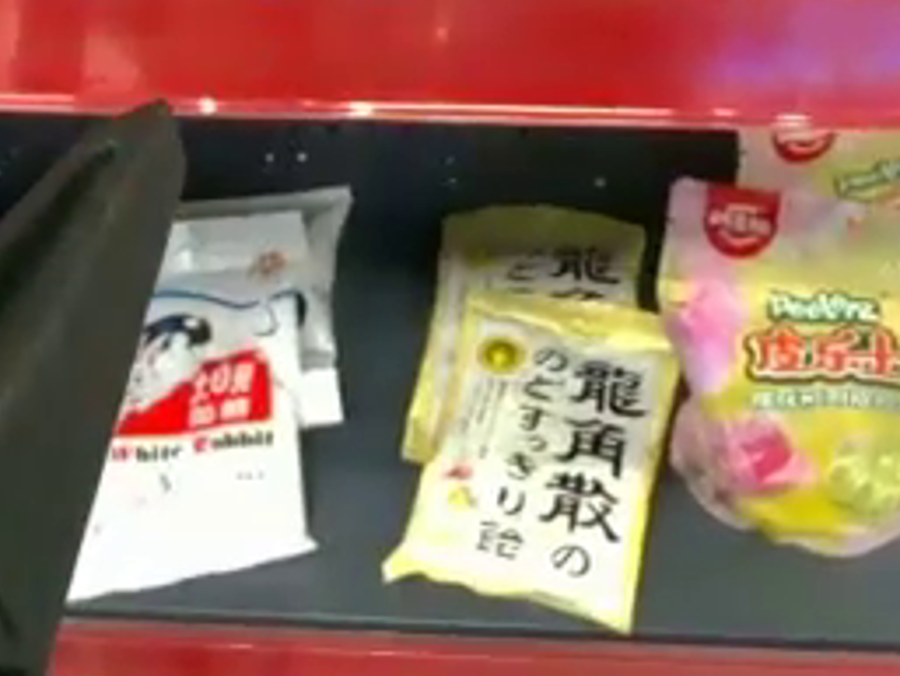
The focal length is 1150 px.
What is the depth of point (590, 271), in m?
0.721
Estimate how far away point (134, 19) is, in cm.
28.6
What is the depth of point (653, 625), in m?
0.595
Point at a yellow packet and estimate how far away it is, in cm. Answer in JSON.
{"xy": [527, 527], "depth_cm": 60.9}
